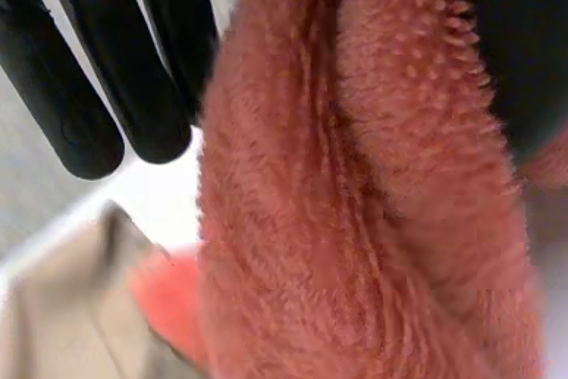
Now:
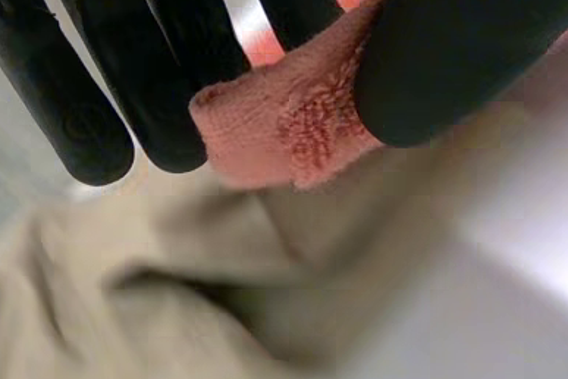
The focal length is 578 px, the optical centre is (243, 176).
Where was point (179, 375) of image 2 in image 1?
out of view
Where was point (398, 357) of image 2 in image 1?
out of view
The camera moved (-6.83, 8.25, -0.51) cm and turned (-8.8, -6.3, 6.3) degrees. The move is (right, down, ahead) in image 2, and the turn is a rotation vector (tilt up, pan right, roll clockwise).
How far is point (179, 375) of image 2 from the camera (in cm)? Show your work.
Match in image 1: out of view, so can't triangulate
Depth: about 22.0 cm
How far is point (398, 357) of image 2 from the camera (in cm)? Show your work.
Match in image 1: out of view, so can't triangulate
Depth: about 19.7 cm
